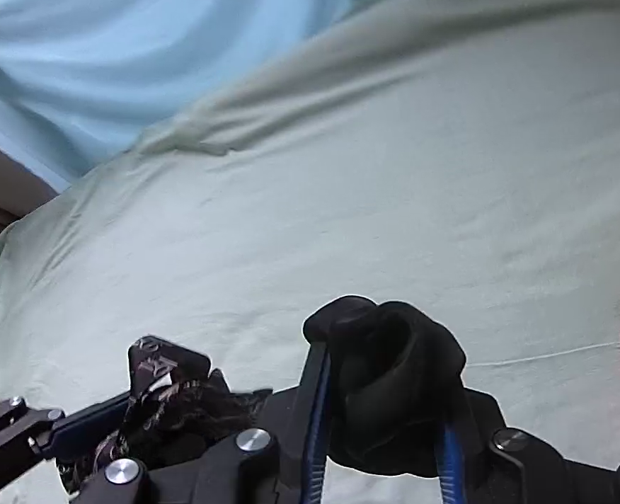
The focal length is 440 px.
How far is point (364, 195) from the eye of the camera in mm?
440

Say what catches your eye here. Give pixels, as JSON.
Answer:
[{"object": "printed cloth", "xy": [178, 395]}]

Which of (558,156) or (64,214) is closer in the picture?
(558,156)

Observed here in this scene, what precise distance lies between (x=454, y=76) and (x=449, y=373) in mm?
450

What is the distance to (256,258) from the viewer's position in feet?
1.555

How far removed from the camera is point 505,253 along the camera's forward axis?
33.1cm

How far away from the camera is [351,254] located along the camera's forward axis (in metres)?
0.413

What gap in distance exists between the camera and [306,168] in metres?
0.506

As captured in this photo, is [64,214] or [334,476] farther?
[64,214]

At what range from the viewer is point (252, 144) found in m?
0.586

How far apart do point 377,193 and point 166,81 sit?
2.427 ft

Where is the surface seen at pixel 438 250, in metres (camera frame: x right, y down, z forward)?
(0.111, -0.001, 0.366)

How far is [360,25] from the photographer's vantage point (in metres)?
0.541

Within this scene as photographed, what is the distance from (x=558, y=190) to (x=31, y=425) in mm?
402

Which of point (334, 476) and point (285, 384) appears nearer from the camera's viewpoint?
point (334, 476)

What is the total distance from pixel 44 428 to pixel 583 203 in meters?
0.399

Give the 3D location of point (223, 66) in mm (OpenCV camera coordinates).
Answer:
(-210, -420, 925)

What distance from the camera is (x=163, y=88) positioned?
3.120ft
